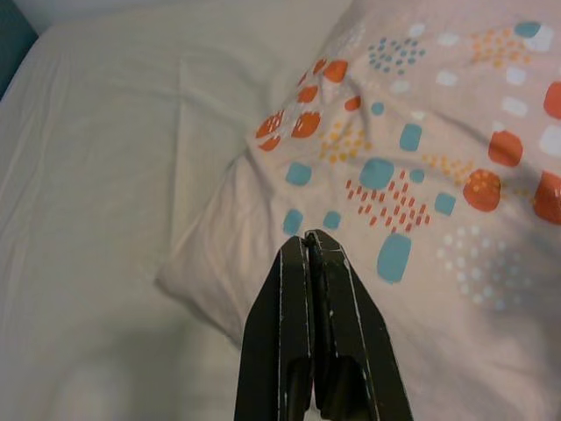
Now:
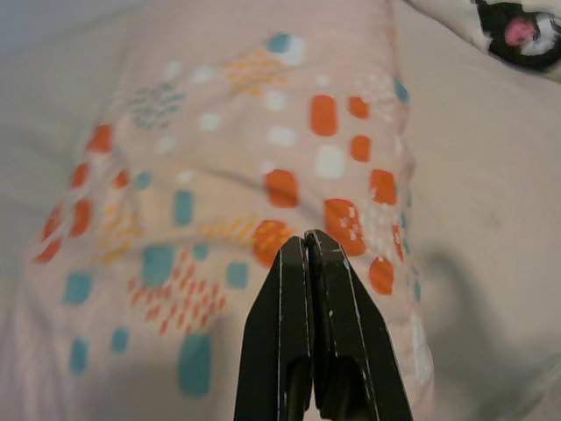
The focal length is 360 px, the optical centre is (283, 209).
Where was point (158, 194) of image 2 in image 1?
[388, 122]
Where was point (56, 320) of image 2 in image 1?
[275, 193]
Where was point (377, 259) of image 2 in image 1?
out of view
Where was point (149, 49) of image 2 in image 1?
[394, 9]
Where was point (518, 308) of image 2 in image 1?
out of view
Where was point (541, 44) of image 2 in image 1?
out of view
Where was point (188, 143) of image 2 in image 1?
[424, 90]
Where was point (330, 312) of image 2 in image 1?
on the gripper
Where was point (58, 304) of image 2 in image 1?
[279, 182]
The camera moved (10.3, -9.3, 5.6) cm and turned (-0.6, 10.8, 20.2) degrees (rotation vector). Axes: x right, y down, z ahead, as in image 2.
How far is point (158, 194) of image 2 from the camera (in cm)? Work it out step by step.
Same point in image 1: (388, 122)
Lens distortion: small
Corrected for the turn = (388, 122) rotated by (0.6, -10.8, -20.2) degrees = (283, 102)
Shift in x = 283 - 158 = 125 px
Pixels from centre = 283 - 283 = 0 px
Depth = (focal length * move right - pixels from centre * move ahead) / shift = (360 * 10.3 - 0 * 5.6) / 125 = (3708 - 0) / 125 = 3708 / 125 = 29.7 cm
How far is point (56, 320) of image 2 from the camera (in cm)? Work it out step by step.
Same point in image 1: (275, 193)
Lens distortion: small
Corrected for the turn = (275, 193) rotated by (0.6, -10.8, -20.2) degrees = (202, 205)
Shift in x = 202 - 56 = 146 px
Pixels from centre = 202 - 283 = -81 px
Depth = (focal length * move right - pixels from centre * move ahead) / shift = (360 * 10.3 - (-81) * 5.6) / 146 = (3708 - (-453.6)) / 146 = 4161.6 / 146 = 28.5 cm
